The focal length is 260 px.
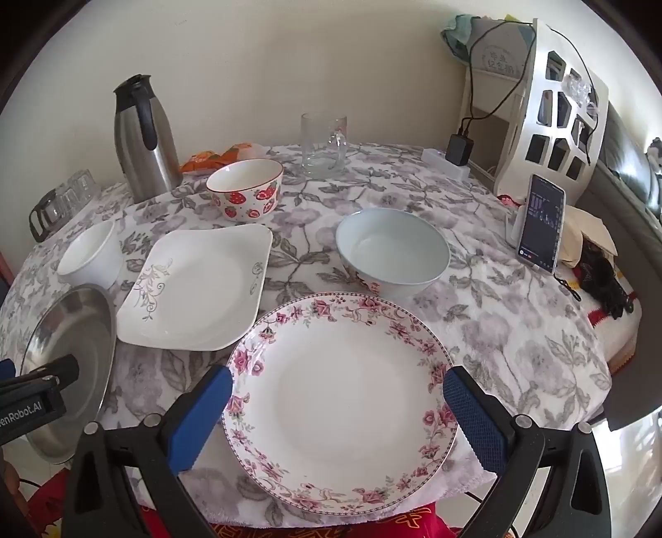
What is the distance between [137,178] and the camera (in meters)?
0.349

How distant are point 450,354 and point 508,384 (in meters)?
0.073

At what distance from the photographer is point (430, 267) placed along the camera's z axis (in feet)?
0.801

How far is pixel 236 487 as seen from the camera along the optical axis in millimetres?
137

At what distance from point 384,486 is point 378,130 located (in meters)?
0.735

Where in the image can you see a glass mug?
(322, 145)

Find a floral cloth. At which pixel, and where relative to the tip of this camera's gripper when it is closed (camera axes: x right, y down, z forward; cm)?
[516, 330], offset (20.5, 0.8, 10.5)

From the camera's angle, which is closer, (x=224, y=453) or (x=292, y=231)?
(x=224, y=453)

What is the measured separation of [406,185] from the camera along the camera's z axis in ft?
1.383

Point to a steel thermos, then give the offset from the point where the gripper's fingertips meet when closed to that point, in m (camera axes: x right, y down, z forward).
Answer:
(142,136), offset (-0.327, -0.298, 0.145)

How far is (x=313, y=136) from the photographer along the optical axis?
0.368m

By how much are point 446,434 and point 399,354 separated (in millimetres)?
82

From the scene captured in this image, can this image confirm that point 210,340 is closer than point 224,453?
No

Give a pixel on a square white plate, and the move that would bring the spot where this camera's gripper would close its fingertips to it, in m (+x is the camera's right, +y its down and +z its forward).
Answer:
(194,285), offset (-0.159, -0.044, 0.125)

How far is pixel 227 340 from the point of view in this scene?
0.611ft

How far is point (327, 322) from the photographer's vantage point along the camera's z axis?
22.8 centimetres

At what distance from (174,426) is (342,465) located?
0.461 ft

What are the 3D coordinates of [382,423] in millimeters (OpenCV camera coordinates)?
(36, 103, 177)

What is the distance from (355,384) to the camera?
0.651 feet

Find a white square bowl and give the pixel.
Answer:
(89, 252)

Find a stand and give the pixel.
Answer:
(512, 227)

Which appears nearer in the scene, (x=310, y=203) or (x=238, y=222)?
(x=238, y=222)

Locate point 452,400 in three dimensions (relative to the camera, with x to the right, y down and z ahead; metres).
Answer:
(0.050, 0.046, 0.093)
